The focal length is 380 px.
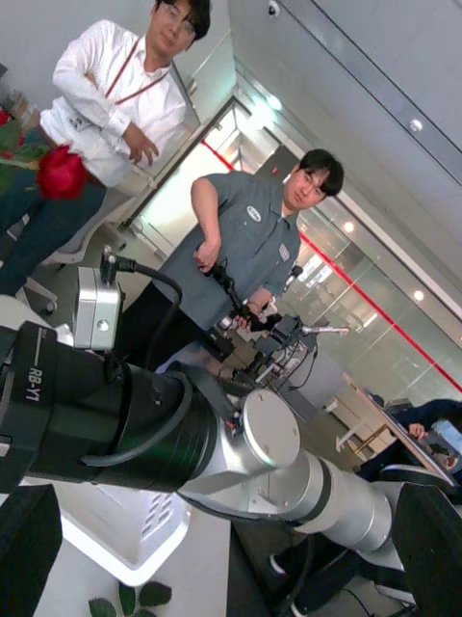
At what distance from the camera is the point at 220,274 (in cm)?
150.6

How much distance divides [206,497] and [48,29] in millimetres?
2562

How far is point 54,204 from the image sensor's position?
1.588 m

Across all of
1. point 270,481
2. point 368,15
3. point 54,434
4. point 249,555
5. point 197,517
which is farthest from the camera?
point 368,15

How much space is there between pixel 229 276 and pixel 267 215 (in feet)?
0.945

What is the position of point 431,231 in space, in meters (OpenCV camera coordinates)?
(2.211, -0.839, 4.093)

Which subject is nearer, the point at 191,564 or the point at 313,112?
the point at 191,564

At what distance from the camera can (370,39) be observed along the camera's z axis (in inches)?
107.00

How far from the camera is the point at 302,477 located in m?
0.322

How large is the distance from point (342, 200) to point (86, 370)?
4.677 metres

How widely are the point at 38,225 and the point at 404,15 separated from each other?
256.6 cm

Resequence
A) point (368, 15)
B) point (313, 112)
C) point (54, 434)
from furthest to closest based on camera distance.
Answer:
point (313, 112) > point (368, 15) > point (54, 434)

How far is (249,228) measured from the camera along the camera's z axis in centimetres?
151.6

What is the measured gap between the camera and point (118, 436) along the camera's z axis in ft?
0.783

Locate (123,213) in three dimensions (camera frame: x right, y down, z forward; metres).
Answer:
(-1.434, -1.295, 5.130)

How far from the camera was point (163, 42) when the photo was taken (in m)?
1.330

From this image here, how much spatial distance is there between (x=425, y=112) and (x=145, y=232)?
142.26 inches

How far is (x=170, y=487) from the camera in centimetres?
27.7

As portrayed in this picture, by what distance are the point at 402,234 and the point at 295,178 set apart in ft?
11.215

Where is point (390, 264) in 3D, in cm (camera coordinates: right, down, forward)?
(188.6, -51.6, 440.7)

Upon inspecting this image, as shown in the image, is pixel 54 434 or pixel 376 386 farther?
pixel 376 386

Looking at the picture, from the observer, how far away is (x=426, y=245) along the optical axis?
4411 mm

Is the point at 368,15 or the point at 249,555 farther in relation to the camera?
the point at 368,15
